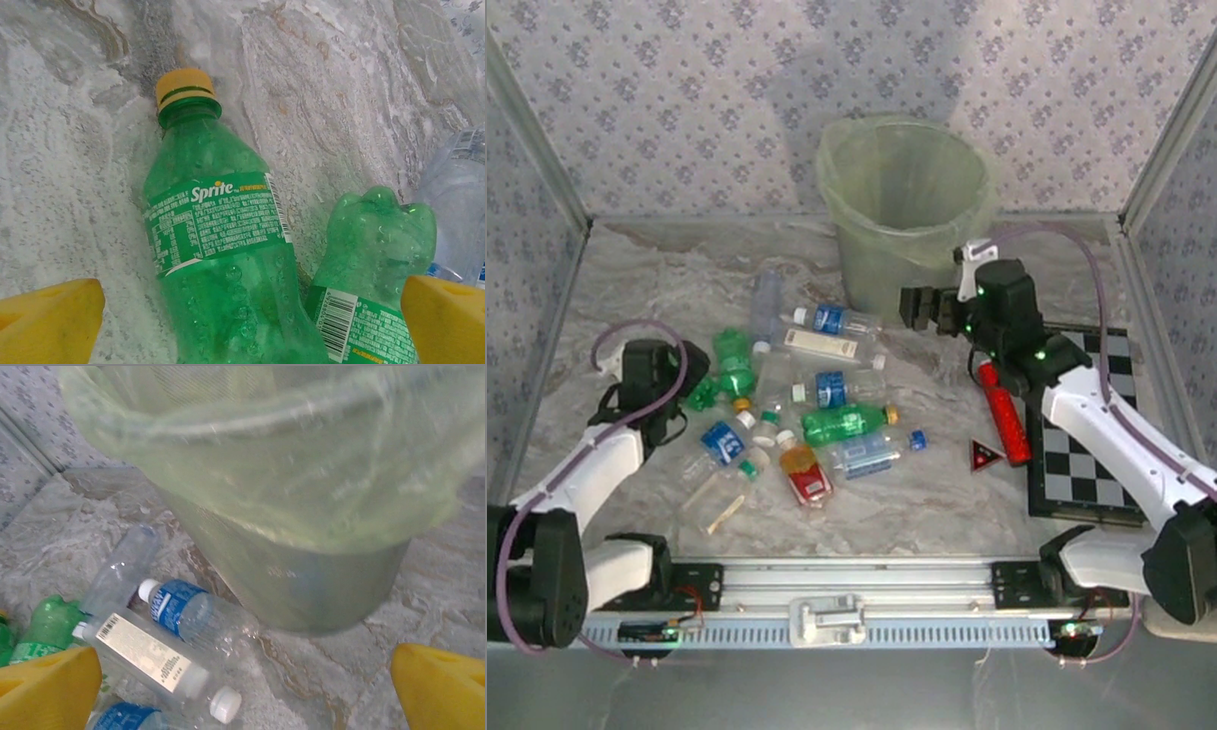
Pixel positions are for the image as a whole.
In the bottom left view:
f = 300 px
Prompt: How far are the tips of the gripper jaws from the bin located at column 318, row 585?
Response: Something like 0.144 meters.

